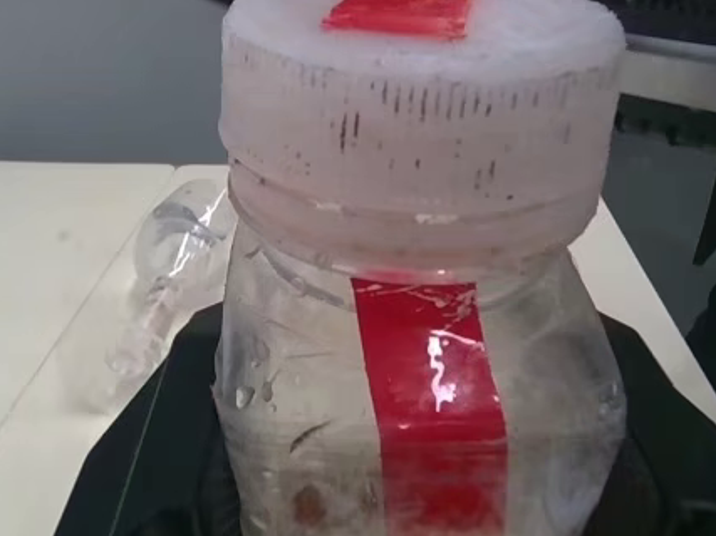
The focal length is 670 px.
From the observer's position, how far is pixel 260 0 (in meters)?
0.067

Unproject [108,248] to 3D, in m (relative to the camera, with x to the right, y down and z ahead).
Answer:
(-0.189, -0.014, 0.491)

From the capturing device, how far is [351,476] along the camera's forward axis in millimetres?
61

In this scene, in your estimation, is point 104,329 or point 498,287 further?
point 104,329

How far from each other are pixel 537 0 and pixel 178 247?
14.15 inches

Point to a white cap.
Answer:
(425, 67)

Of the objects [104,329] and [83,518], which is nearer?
[83,518]

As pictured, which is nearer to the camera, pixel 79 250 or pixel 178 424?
pixel 178 424

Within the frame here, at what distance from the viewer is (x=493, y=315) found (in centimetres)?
6.2

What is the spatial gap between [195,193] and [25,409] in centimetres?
17.2

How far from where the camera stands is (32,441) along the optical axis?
1.094 feet

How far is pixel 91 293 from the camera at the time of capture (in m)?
0.442

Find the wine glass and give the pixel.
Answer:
[155,287]

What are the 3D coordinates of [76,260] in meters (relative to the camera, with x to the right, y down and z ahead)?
(-0.208, -0.005, 0.477)

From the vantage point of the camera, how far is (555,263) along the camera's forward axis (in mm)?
66

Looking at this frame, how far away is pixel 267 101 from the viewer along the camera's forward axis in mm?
57

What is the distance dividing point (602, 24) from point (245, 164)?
0.117 ft

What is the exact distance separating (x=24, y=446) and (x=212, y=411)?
12.49 inches

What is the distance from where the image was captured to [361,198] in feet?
0.187
